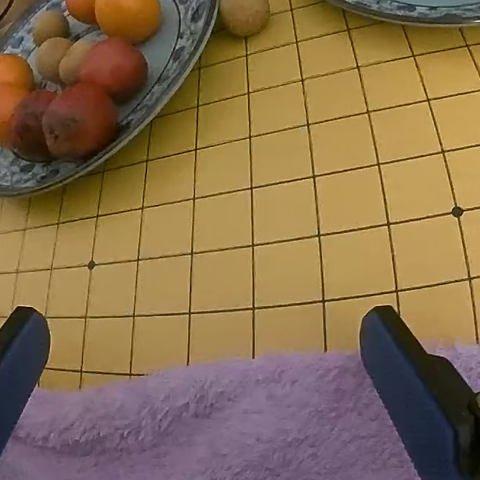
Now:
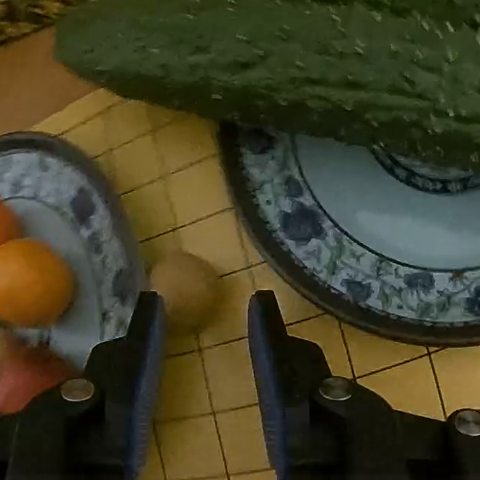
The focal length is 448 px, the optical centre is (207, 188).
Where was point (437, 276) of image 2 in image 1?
[418, 7]
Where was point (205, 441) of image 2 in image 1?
[237, 113]
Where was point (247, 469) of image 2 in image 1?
[269, 130]
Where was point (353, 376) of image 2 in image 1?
[356, 66]
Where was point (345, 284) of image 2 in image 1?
[354, 2]
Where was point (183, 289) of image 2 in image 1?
[245, 2]
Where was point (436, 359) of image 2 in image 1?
[418, 60]
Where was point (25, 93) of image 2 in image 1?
out of view
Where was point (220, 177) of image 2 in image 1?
out of view
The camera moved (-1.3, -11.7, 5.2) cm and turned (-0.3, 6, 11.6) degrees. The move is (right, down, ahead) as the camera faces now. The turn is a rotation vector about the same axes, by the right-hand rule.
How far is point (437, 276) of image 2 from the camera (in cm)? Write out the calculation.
Same point in image 1: (418, 7)
Lens distortion: too large to triangulate
Estimated depth ≈ 11.7 cm
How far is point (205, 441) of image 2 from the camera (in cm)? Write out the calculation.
Same point in image 1: (237, 113)
Lens distortion: too large to triangulate
Estimated depth ≈ 13.3 cm
